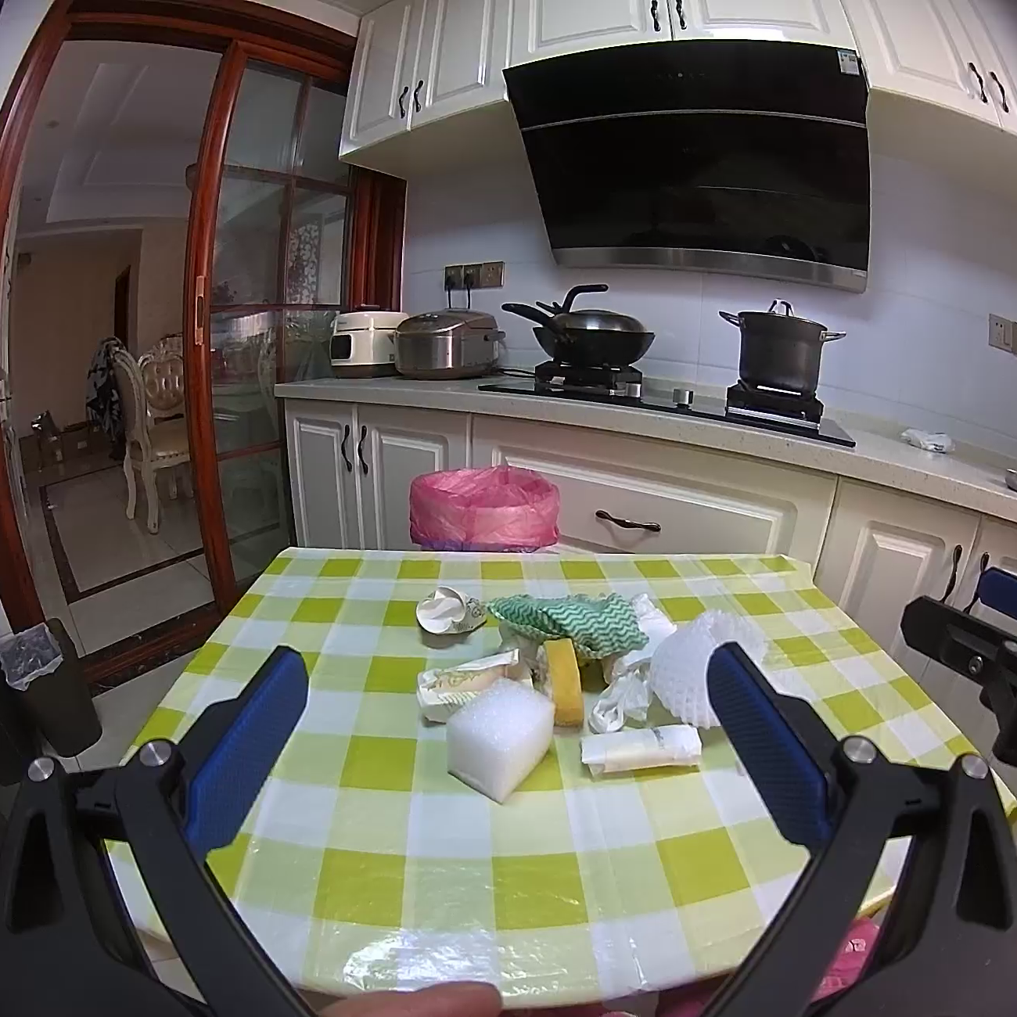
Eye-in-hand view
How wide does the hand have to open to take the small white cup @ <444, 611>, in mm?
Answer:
51mm.
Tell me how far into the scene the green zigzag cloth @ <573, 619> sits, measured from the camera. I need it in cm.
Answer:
40.2cm.
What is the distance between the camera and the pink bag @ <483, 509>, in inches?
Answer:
27.3in.
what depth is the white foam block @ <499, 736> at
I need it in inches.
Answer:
11.6in.
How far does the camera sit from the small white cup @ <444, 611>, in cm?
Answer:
48.7cm.
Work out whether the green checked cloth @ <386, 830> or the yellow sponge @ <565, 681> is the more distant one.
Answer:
The yellow sponge.
